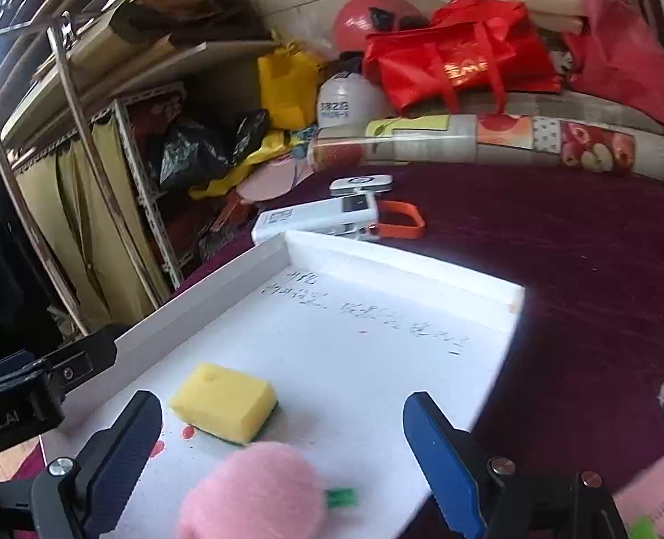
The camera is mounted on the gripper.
Measured in 3D, the distance from the surface at (253,495) to the surface at (170,318) is 19.4 cm.
The surface at (170,318) is at a depth of 27.4 cm.
Checking the surface at (561,237) against the surface at (535,184), the farther from the camera turns out to be the surface at (535,184).
A straight line from the surface at (535,184) to the surface at (484,192) would be 9.5 cm long.
In camera coordinates, the surface at (570,343) has a depth of 21.1 cm.
